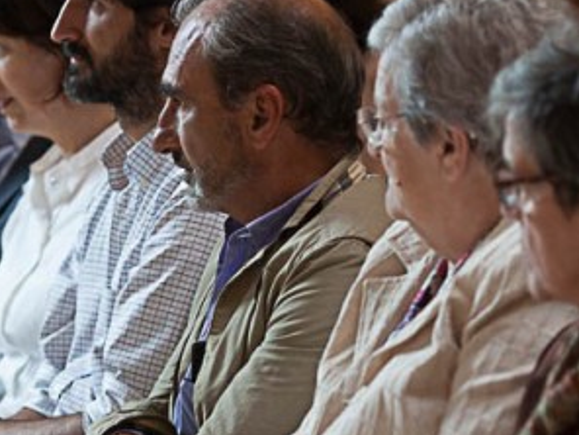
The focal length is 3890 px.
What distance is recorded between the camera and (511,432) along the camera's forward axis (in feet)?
13.2

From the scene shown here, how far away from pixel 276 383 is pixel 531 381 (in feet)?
3.01

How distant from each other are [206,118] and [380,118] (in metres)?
0.73

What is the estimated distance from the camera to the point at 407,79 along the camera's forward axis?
4.38 metres

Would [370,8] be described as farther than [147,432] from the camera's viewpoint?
Yes

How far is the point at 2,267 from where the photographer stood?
6.61 metres

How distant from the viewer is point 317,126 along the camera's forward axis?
17.0ft

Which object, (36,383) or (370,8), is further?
(370,8)

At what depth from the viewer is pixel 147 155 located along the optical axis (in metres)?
5.79

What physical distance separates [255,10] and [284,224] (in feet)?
0.96

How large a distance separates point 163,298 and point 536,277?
1705 millimetres

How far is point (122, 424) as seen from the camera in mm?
5164

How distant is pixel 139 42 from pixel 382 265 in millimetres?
1248

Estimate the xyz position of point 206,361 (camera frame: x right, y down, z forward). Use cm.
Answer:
(-11, 19, 511)

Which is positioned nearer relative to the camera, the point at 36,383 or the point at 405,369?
the point at 405,369

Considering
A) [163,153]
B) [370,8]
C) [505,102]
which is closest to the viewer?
[505,102]

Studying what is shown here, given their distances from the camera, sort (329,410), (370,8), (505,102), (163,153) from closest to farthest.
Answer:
(505,102)
(329,410)
(163,153)
(370,8)

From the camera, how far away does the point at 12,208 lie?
6.92 m

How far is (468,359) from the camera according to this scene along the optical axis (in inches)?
163

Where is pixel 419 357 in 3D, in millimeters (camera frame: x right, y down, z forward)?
(141, 152, 4236)

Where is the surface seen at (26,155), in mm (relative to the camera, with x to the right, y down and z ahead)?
(-485, -114, 7165)

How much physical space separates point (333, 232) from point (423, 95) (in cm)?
64

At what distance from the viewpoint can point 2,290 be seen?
6503mm
